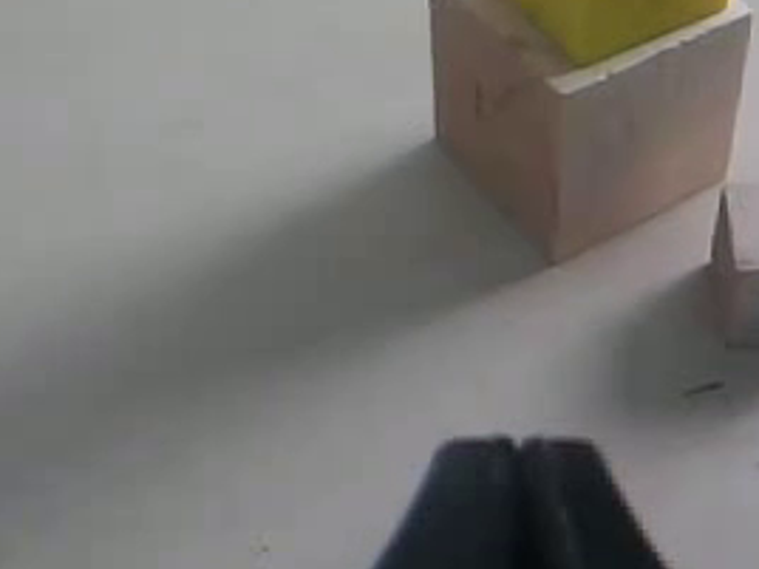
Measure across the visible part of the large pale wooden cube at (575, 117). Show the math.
True size: about 10.9 cm
Endpoints: (436, 92), (731, 146)
Size in pixels = sqrt((731 - 436)^2 + (146 - 92)^2) = 300 px
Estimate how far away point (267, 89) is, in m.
0.56
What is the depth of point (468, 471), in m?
0.11
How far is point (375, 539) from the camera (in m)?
0.41
